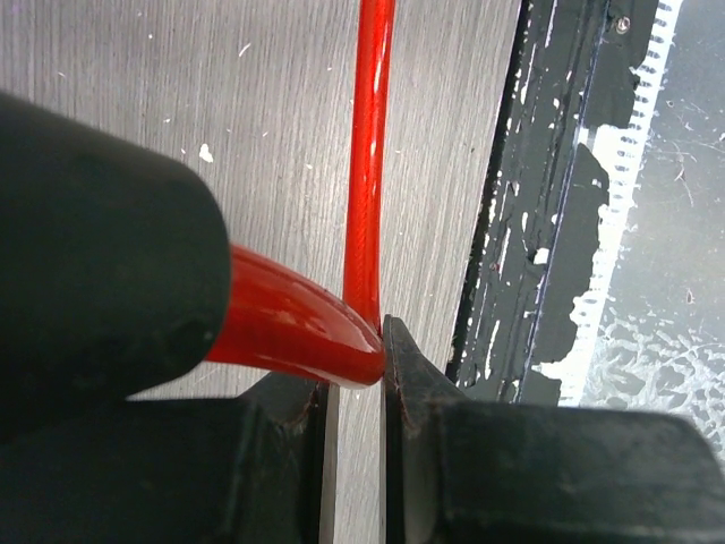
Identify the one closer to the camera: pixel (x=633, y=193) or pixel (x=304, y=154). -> Pixel (x=304, y=154) is nearer the lens.
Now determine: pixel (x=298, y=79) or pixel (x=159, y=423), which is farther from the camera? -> Pixel (x=298, y=79) is further away.
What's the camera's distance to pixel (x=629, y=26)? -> It's 0.325 metres away.
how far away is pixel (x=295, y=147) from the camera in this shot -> It's roughly 0.281 metres from the lens.
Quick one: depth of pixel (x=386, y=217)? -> Estimated at 0.308 metres.
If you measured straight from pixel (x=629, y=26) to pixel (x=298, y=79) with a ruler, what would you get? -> Around 0.250 metres.
